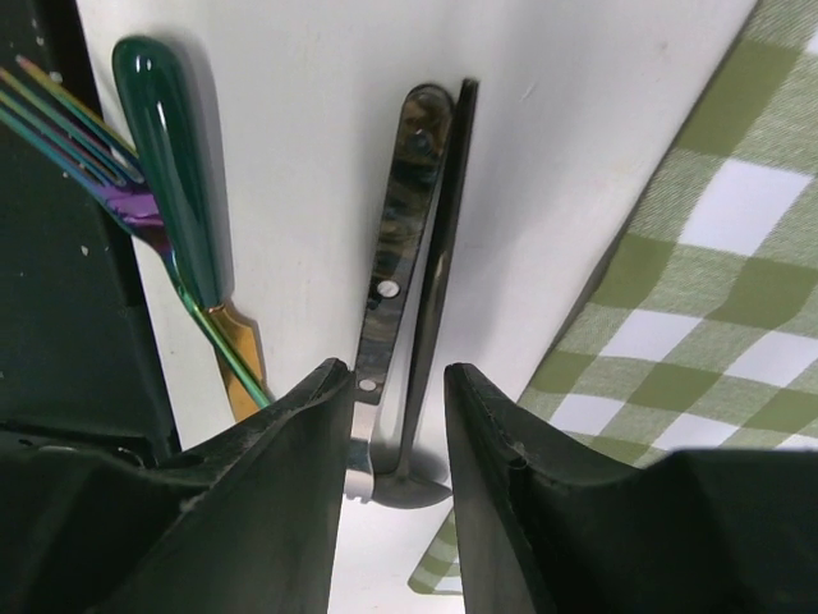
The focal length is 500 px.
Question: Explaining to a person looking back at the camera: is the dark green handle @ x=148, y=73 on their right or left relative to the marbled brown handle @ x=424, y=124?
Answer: right

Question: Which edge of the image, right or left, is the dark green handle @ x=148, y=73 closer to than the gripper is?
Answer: left

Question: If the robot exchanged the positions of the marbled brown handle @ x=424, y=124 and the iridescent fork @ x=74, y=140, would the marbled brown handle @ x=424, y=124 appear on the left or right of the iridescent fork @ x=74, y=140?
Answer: left

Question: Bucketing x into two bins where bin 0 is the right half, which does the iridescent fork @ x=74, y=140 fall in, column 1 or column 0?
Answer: column 1

